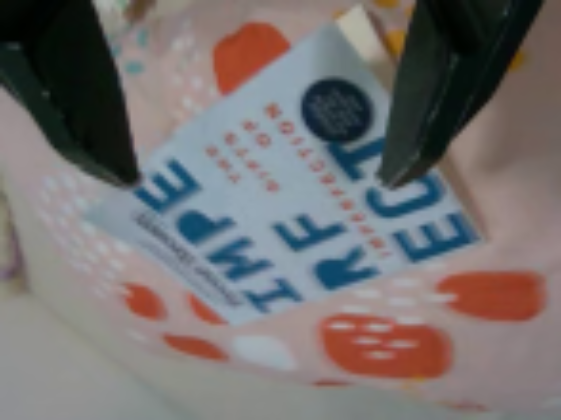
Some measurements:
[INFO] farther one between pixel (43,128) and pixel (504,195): pixel (504,195)
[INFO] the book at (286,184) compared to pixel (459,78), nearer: pixel (459,78)
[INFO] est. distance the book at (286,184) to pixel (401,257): 7.4 centimetres
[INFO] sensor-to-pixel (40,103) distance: 7.5 centimetres
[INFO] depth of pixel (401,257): 21.4 centimetres
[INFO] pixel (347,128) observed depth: 17.4 centimetres
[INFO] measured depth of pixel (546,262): 19.6 centimetres
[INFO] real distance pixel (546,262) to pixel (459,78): 16.8 centimetres
